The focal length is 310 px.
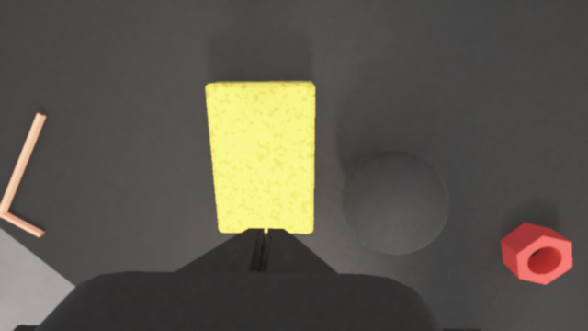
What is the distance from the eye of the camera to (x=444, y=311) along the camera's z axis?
23.2 cm

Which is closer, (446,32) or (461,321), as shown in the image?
(446,32)

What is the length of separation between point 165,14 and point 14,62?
3.82 inches

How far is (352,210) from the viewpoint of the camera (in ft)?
0.53

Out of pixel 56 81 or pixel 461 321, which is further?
pixel 461 321

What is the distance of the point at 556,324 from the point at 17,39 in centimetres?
40.6

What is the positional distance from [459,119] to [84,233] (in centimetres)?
26.1

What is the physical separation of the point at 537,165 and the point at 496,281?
0.09 m

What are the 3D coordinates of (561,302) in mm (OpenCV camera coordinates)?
(194, 100, 227)

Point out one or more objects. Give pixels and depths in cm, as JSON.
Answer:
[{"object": "hex key", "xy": [18, 176], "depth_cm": 20.3}, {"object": "nut", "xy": [542, 260], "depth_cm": 20.8}, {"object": "sponge", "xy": [263, 154], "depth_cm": 17.2}]

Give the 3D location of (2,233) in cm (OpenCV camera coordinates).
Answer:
(-45.6, 10.6, 48.9)

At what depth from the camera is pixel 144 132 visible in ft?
0.64

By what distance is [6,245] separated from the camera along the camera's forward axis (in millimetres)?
482

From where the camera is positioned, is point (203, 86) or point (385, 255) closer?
point (203, 86)

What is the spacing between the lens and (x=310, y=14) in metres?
0.17

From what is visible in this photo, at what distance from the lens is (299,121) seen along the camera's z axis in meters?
0.17

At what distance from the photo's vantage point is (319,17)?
0.563 feet

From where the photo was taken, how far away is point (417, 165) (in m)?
0.15
